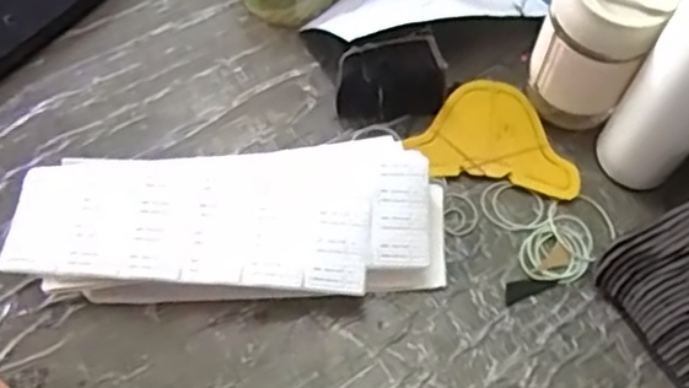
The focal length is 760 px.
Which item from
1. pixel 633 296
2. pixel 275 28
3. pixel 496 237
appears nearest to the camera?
pixel 633 296

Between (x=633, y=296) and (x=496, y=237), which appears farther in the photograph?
(x=496, y=237)

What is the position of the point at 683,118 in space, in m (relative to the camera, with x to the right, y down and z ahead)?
(0.228, -0.051, 0.498)

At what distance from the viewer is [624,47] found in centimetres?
50.9

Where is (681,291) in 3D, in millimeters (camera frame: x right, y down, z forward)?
(216, 63, 481)

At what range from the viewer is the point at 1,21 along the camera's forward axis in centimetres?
63.9

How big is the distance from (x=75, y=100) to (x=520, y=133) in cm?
36.5

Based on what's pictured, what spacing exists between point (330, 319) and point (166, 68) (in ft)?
0.845

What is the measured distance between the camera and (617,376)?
21.30 inches

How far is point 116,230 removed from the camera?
54.1 centimetres

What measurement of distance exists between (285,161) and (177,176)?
78 millimetres

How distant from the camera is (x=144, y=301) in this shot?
56.2cm

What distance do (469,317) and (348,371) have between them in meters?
0.098

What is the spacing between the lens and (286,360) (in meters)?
0.552

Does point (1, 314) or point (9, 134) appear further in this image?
point (9, 134)

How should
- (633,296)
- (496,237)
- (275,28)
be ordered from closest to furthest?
(633,296), (496,237), (275,28)

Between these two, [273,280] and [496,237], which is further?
[496,237]

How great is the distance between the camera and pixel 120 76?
2.114 ft

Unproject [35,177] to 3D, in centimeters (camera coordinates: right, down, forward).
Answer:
(-22.9, -1.3, 57.4)

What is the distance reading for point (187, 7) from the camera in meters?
0.675

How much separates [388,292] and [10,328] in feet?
0.890

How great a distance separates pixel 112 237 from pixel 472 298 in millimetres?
263

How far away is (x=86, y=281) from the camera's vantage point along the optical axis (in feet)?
1.773
